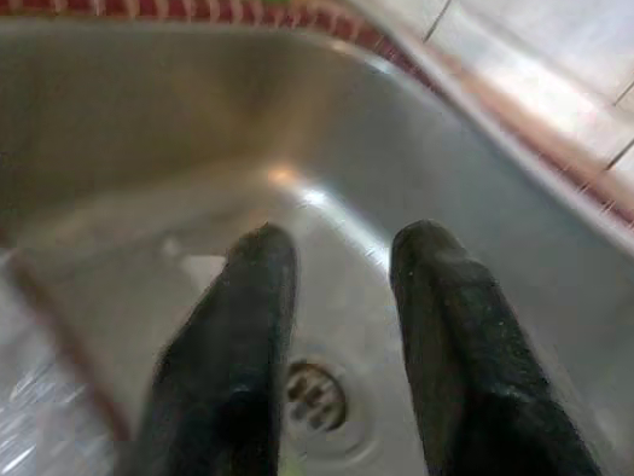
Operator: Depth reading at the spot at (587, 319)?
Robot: 0.333 meters
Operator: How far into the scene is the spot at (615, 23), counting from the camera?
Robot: 0.350 meters
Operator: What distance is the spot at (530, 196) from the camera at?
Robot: 0.332 meters
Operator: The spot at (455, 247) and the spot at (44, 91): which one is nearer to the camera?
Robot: The spot at (455, 247)
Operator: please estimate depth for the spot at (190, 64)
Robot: 0.294 meters
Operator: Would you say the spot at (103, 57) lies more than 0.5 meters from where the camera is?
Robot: No
